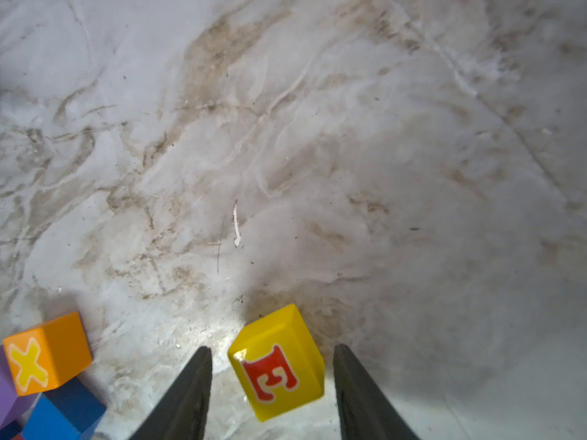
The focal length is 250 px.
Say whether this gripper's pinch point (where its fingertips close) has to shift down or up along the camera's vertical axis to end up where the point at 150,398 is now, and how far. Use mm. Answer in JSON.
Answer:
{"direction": "down", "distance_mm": 36}

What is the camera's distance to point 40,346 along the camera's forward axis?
4.22 inches

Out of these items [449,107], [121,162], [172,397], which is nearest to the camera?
[172,397]

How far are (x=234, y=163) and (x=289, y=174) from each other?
25 mm

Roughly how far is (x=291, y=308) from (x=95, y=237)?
0.108 m

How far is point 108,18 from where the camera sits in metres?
0.114

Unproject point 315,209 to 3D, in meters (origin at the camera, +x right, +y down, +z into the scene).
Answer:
(0.009, -0.004, 0.106)

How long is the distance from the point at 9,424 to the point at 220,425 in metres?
0.132

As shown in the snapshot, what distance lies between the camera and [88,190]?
12.1 cm

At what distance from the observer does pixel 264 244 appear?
10.9cm

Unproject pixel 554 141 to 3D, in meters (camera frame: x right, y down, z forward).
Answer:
(0.090, -0.025, 0.093)

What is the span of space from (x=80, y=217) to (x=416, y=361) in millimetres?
172

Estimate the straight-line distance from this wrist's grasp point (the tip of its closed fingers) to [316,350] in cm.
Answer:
1.8

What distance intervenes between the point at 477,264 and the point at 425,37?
0.268 feet

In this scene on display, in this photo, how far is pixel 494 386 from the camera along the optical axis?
0.332 feet

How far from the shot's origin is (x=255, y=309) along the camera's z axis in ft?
0.367

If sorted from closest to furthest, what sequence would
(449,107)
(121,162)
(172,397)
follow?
(172,397), (449,107), (121,162)

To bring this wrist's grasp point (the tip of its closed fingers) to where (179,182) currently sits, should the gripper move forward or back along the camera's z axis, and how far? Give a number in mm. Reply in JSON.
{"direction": "forward", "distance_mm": 18}

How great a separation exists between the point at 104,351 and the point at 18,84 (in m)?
0.145

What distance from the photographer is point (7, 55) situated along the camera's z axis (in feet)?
0.405

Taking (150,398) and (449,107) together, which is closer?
(449,107)

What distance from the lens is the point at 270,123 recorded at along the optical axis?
0.348ft

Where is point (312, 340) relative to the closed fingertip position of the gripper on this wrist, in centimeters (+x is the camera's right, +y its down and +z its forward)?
(1.5, -0.4, 0.9)

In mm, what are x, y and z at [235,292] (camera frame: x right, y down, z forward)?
(-27, 31, 113)

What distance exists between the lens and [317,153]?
0.104m

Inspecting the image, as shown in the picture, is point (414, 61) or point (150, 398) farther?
point (150, 398)
